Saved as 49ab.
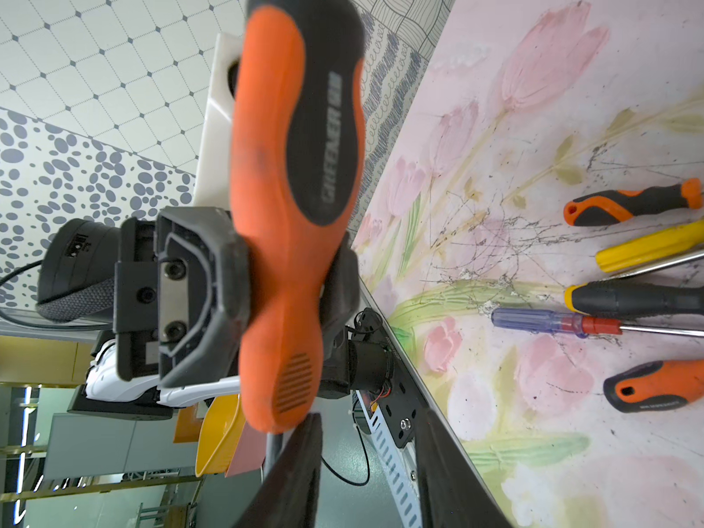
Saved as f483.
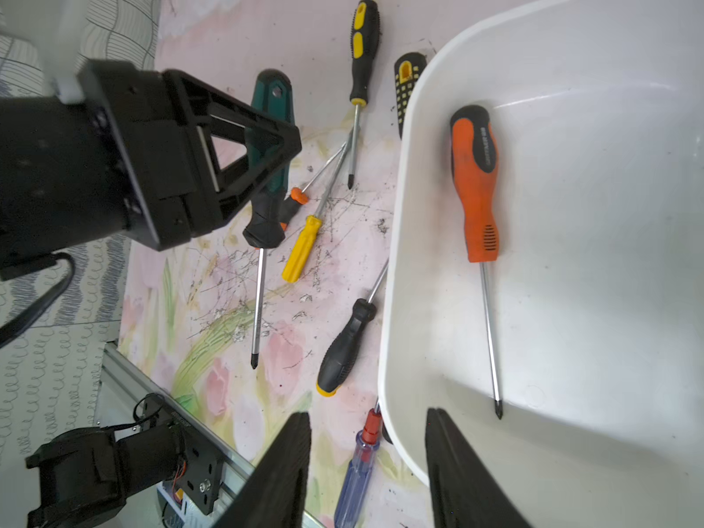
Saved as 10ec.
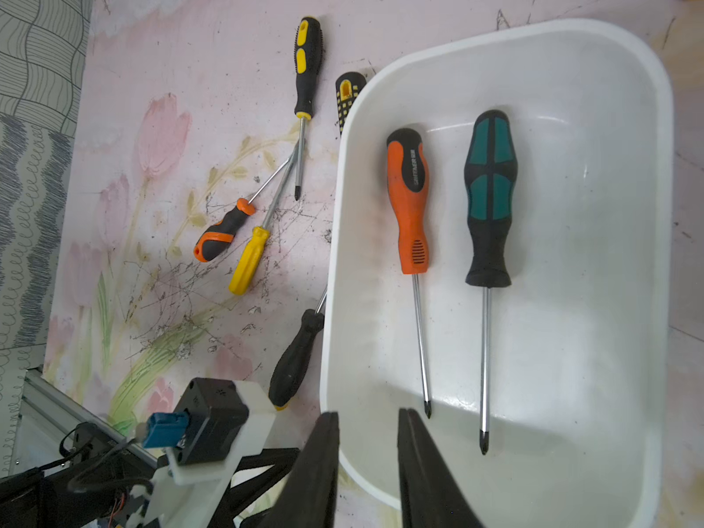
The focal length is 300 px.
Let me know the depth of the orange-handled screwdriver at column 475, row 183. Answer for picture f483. 19.1 centimetres from the camera.
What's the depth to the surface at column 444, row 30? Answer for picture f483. Close to 24.1 centimetres.
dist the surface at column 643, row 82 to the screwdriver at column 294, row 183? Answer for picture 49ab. It comes to 32.9 centimetres.
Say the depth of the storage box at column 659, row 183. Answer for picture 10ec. Approximately 11.9 centimetres.
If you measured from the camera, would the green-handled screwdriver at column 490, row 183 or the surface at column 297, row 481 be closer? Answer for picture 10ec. The nearer one is the surface at column 297, row 481.
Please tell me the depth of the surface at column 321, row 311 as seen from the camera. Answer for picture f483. It's 30.0 centimetres away.
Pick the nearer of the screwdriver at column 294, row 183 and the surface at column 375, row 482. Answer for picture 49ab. The screwdriver at column 294, row 183 is nearer.
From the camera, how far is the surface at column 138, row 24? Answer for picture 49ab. Depth: 42.0 centimetres.
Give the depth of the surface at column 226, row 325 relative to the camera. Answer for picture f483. Approximately 38.9 centimetres.
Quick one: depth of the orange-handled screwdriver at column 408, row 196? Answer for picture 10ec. 20.9 centimetres or so.
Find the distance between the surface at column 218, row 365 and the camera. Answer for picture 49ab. Roughly 9.5 centimetres.
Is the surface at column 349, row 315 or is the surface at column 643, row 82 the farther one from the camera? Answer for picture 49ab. The farther one is the surface at column 643, row 82.
